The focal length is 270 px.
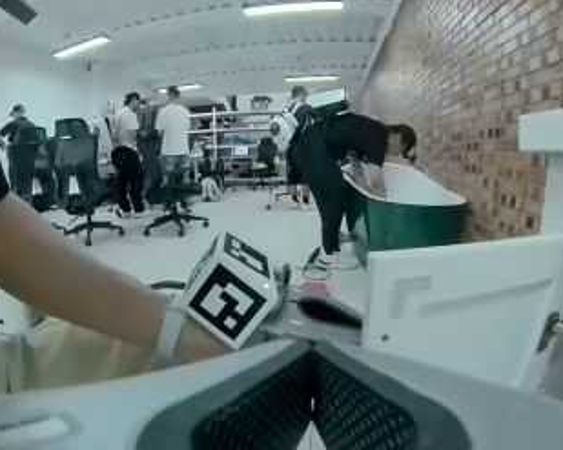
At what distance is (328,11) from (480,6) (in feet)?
10.457

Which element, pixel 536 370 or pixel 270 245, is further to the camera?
pixel 270 245

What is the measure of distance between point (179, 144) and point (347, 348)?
384.8 centimetres

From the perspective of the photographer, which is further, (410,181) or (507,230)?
(410,181)

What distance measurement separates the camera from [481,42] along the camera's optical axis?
996 millimetres

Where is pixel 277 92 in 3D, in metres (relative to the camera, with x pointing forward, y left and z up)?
(5.282, 0.111, 2.723)

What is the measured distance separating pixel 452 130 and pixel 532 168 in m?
0.786

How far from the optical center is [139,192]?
3243 millimetres

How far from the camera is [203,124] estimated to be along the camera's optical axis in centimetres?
532.9

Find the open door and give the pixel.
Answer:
(465, 296)

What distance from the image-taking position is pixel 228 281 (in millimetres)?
226

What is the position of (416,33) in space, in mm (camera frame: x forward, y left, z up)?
(1928, -1170, 1691)

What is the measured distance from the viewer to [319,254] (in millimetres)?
2192

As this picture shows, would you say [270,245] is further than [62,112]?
No

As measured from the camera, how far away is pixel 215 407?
69 millimetres

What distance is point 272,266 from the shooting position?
0.901ft

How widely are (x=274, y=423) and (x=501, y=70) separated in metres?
1.451

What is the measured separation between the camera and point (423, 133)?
6.541 feet
